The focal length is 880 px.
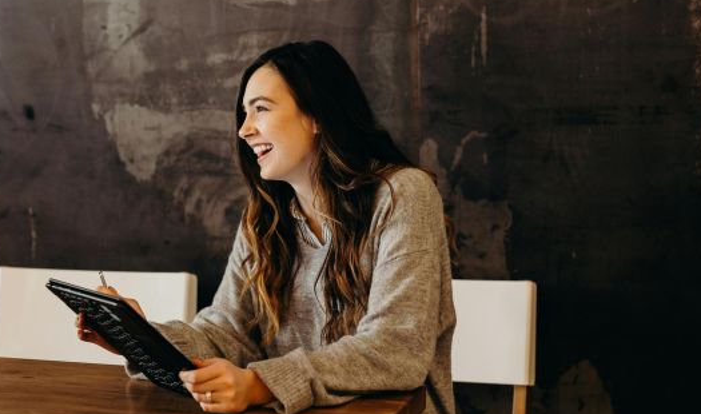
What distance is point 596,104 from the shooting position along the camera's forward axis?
2.49 m

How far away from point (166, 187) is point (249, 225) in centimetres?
109

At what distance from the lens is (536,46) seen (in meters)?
2.51

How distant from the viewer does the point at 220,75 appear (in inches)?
111

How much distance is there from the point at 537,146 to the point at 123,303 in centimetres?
156

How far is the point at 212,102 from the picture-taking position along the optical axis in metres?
2.83

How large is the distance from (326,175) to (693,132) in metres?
1.19

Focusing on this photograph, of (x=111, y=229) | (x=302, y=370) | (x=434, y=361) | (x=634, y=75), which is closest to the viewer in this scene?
(x=302, y=370)

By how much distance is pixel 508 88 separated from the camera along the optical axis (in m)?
2.54

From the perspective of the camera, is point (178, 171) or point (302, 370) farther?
point (178, 171)

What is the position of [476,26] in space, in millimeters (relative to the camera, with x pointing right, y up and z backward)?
(364, 525, -2550)

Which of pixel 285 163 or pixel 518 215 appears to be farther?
pixel 518 215

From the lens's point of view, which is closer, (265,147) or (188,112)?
(265,147)

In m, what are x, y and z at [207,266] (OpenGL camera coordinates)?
(-0.47, -0.19, -2.87)

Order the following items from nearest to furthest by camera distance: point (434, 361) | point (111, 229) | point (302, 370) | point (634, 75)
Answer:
point (302, 370) → point (434, 361) → point (634, 75) → point (111, 229)

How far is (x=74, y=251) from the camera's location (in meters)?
2.98

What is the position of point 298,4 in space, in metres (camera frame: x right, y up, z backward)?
(-0.16, 0.63, -2.72)

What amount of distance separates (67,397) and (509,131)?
1520 mm

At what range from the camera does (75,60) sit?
2.95 m

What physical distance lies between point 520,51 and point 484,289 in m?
0.75

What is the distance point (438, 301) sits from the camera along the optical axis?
1625 millimetres

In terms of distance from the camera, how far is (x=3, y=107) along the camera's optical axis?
3.02 m

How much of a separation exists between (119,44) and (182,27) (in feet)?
0.78
